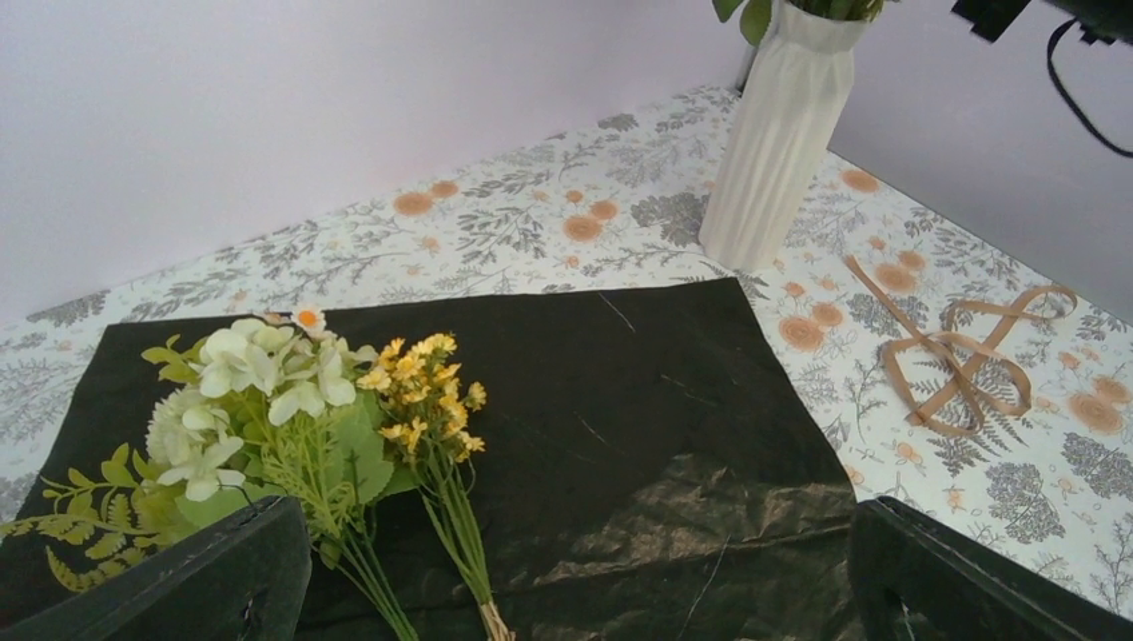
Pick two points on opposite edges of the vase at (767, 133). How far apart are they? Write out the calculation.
Physical size ≈ 8.1 cm
Edge pixels: (734, 121), (824, 154)
Apparent size = √((824 − 734)² + (154 − 121)²) = 96 px
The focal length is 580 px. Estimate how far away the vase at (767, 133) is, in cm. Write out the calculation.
Depth = focal length × physical size ÷ apparent size = 580 × 8.1 ÷ 96 = 48.9 cm
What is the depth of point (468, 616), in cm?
34.9
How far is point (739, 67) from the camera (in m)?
0.864
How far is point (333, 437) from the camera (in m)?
0.355
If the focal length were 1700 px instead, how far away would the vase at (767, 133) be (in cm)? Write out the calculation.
Depth = focal length × physical size ÷ apparent size = 1700 × 8.1 ÷ 96 = 143.4 cm
